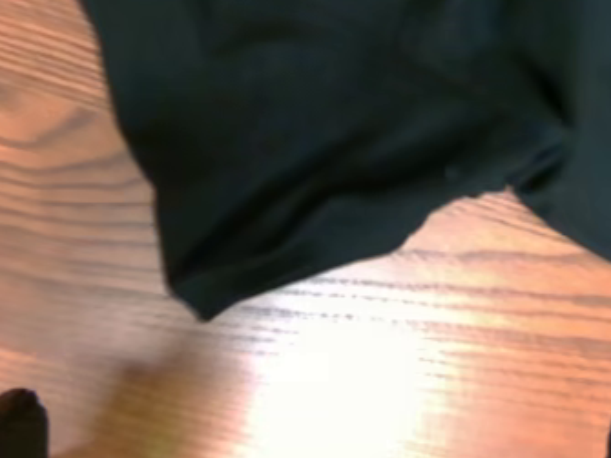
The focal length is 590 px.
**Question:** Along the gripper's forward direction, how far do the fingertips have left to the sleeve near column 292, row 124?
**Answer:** The sleeve near column 292, row 124 is 15.0cm ahead.

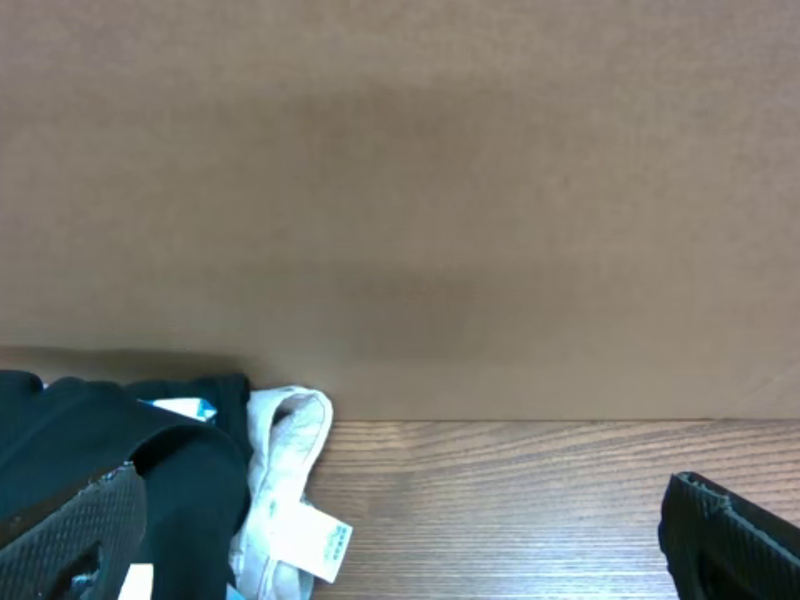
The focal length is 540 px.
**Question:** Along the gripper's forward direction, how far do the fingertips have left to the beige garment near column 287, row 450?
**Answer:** The beige garment near column 287, row 450 is 23.4cm ahead.

